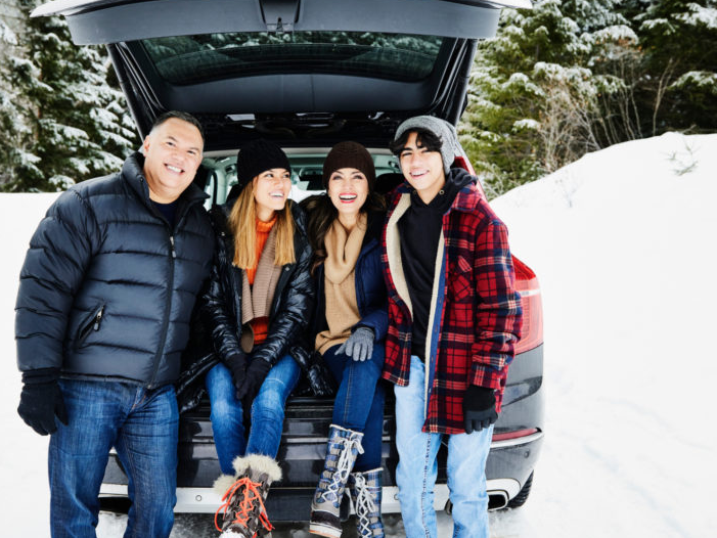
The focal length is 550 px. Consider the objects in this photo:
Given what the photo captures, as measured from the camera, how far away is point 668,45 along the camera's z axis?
518 inches

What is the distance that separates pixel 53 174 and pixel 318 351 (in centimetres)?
1507

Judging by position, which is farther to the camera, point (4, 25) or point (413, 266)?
point (4, 25)

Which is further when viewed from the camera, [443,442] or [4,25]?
[4,25]

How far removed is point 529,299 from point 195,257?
1.23 metres

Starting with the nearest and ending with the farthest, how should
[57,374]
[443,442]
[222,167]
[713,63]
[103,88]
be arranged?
1. [57,374]
2. [443,442]
3. [222,167]
4. [713,63]
5. [103,88]

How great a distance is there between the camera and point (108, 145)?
1616cm

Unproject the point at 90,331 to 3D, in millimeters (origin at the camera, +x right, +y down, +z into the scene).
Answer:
(-885, 208, 1764)

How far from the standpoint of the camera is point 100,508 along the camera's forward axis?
1.99 metres

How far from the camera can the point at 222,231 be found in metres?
2.29

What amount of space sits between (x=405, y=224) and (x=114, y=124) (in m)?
15.9

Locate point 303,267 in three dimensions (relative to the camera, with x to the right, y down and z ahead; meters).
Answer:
(-0.24, -0.01, 2.31)

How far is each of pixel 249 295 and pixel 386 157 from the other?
1184 mm

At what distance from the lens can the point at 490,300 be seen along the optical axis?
181 centimetres

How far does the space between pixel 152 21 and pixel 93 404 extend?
1283mm

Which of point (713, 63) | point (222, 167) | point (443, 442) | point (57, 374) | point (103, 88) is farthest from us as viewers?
point (103, 88)

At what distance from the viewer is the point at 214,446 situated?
198 centimetres

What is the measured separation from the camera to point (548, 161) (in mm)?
10322

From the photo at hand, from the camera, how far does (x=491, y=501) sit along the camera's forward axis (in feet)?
7.02

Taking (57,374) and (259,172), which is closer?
(57,374)

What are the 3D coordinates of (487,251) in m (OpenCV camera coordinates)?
(0.42, -0.06, 1.84)

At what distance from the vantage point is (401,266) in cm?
205

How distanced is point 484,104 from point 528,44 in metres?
1.93
